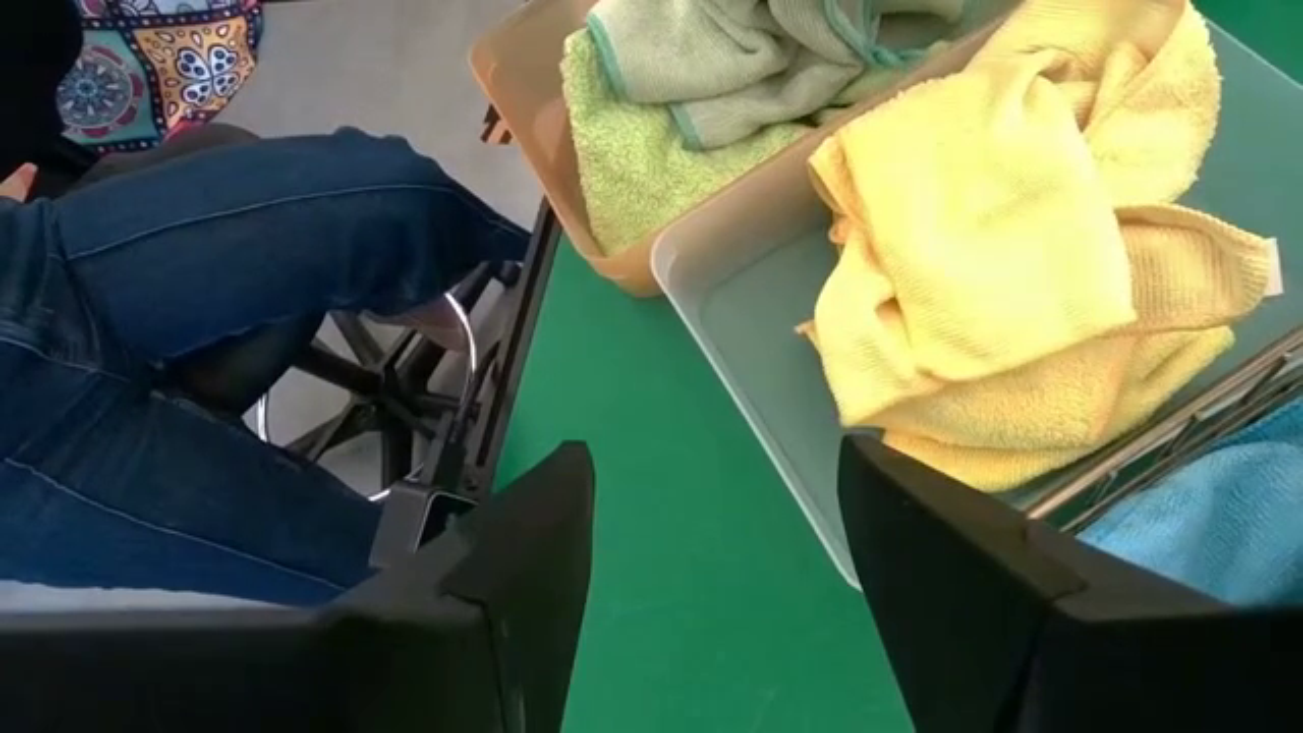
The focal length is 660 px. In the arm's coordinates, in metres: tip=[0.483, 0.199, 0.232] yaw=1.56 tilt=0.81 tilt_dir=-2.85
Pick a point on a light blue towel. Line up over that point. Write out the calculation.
Light blue towel: pixel (1210, 528)
Going straight down, the gripper lands at: (812, 589)
Gap right in the image ~ 0.123 m
Gap up in the image ~ 0.006 m
Image right, in the arm's axes = (cos(yaw), sin(yaw)) = (cos(1.56), sin(1.56)) = (0.011, 1.000)
Image up, in the arm's axes = (-sin(yaw), cos(yaw)) = (-1.000, 0.011)
Move = gap right * image right + gap up * image up = 0.123 * (0.011, 1.000) + 0.006 * (-1.000, 0.011) = (-0.005, 0.123) m
Goal = tip + move = (0.483, 0.199) + (-0.005, 0.123) = (0.478, 0.322) m
Distance to move = sqrt((-0.005)**2 + 0.123**2) = 0.123 m
Lined up before moving (within 0.02 m)? 0.123 >= 0.02, so no
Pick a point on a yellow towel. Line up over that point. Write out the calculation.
Yellow towel: pixel (1033, 296)
Going straight down, the gripper lands at: (812, 589)
Gap right in the image ~ 0.090 m
Gap up in the image ~ 0.086 m
Image right, in the arm's axes = (cos(yaw), sin(yaw)) = (cos(1.56), sin(1.56)) = (0.011, 1.000)
Image up, in the arm's axes = (-sin(yaw), cos(yaw)) = (-1.000, 0.011)
Move = gap right * image right + gap up * image up = 0.090 * (0.011, 1.000) + 0.086 * (-1.000, 0.011) = (-0.085, 0.091) m
Goal = tip + move = (0.483, 0.199) + (-0.085, 0.091) = (0.398, 0.290) m
Distance to move = sqrt((-0.085)**2 + 0.091**2) = 0.125 m
Lined up before moving (within 0.02 m)? 0.125 >= 0.02, so no
